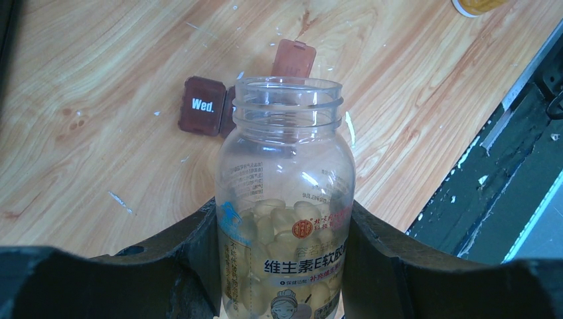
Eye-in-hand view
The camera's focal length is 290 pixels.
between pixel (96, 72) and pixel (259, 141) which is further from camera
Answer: pixel (96, 72)
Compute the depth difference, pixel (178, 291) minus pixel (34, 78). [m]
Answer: about -0.126 m
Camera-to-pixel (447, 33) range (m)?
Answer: about 0.285 m
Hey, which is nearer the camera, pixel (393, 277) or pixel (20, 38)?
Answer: pixel (393, 277)
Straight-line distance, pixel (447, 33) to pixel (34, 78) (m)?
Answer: about 0.353 m
